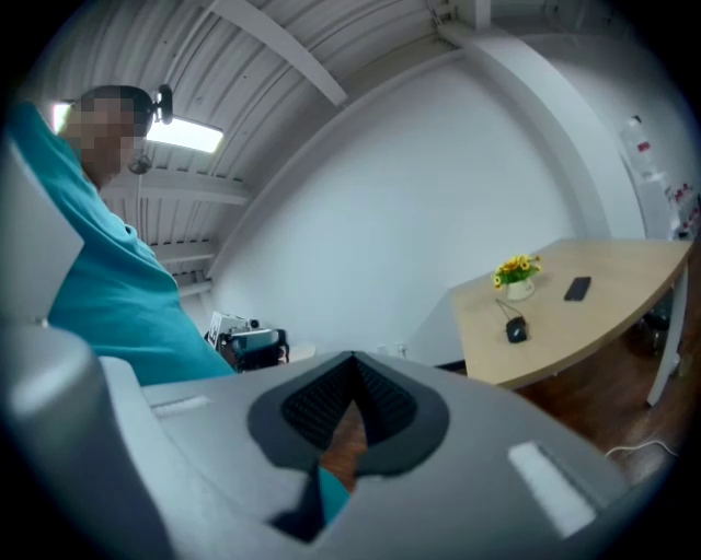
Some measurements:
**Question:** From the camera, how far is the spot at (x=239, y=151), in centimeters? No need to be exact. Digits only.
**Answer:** 144

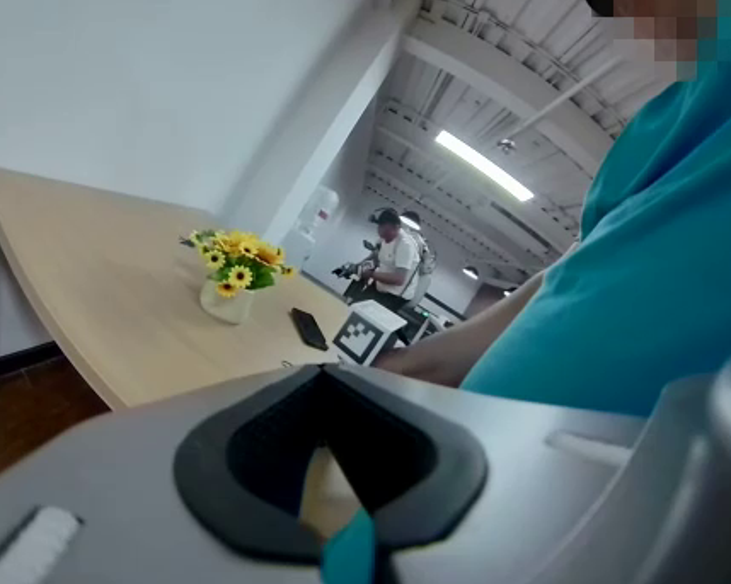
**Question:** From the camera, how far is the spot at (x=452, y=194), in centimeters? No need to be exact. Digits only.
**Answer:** 438

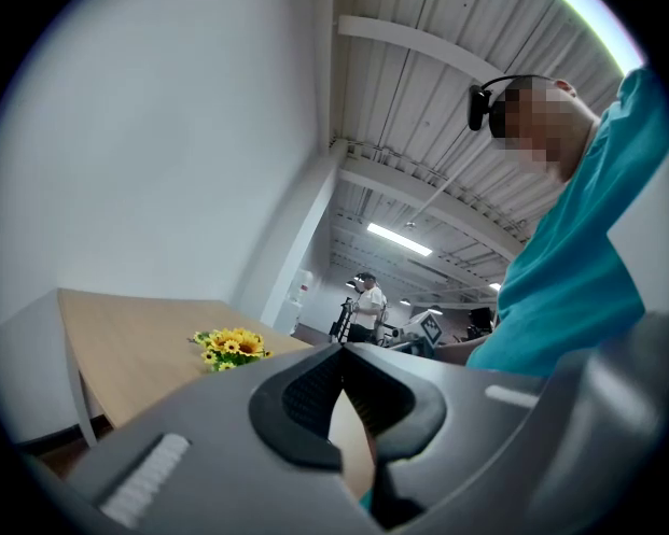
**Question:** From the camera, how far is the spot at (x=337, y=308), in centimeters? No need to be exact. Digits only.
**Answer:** 459

